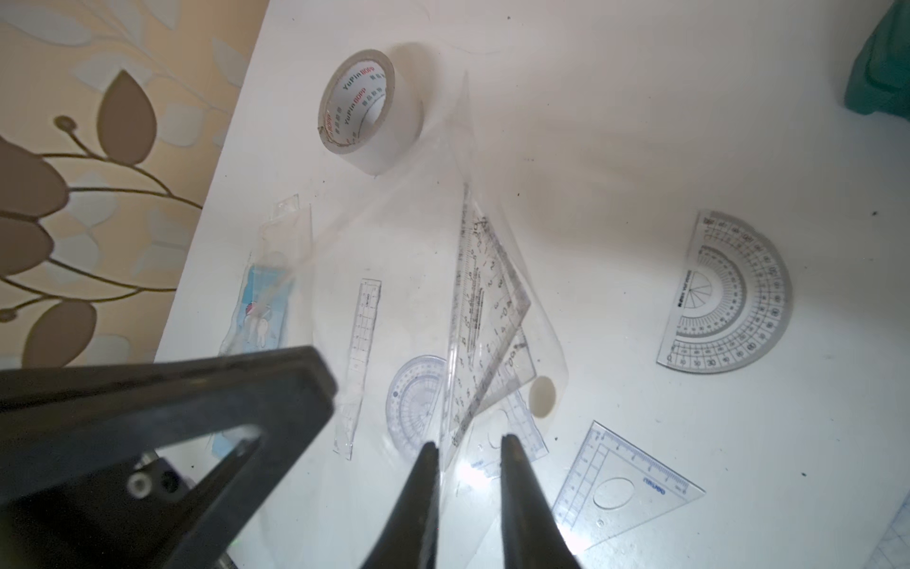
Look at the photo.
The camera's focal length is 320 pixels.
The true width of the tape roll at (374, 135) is 4.0 in.
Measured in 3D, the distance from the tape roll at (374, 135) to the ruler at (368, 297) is 5.6 in.
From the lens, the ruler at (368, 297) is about 12.6 in away.
